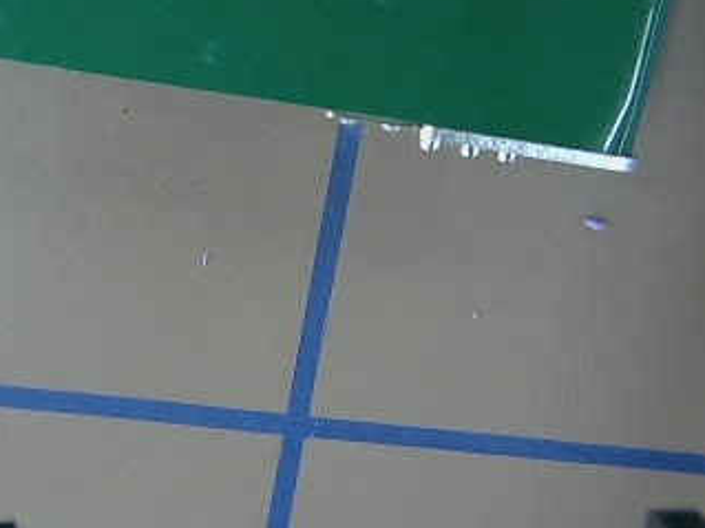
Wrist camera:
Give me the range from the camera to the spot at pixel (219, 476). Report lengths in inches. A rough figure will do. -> 18
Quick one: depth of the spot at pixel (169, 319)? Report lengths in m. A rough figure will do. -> 0.43
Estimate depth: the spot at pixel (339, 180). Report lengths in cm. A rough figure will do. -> 43
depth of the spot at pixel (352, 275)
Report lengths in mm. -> 442
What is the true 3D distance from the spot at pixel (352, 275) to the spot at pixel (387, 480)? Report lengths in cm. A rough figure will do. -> 10
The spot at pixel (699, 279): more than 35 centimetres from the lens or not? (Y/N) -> Y
